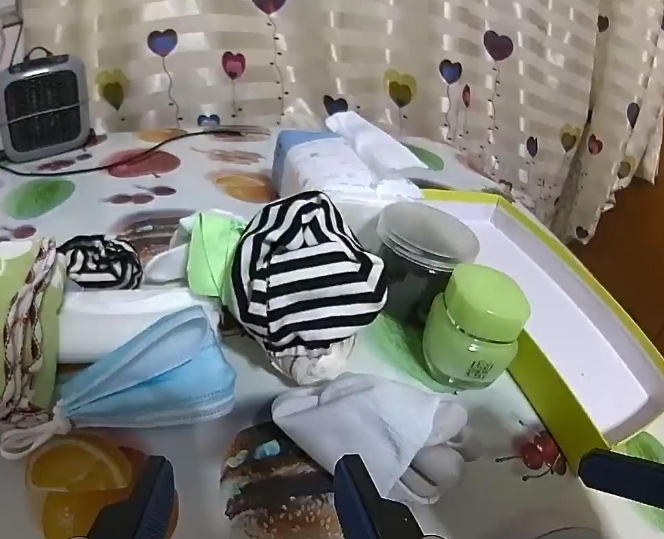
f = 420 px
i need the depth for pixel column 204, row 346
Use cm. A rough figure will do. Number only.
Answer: 19
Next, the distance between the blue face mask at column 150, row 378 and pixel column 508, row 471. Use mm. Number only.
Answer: 196
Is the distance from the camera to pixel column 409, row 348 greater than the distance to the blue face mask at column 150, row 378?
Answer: yes
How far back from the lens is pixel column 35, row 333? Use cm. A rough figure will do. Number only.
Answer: 17
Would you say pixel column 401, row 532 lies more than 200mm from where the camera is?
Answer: no
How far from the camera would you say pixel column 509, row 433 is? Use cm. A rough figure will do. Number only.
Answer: 23
